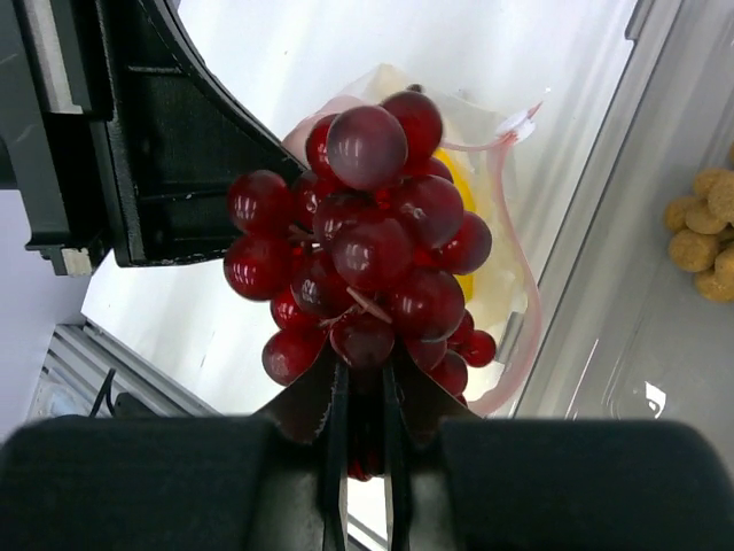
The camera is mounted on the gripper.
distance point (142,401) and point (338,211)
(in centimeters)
~57.4 cm
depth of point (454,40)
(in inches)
~16.8 in
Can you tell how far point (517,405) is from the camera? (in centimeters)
~35.5 cm
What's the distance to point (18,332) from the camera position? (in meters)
~0.665 m
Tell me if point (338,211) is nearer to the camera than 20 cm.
yep
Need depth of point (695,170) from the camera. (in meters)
~0.319 m
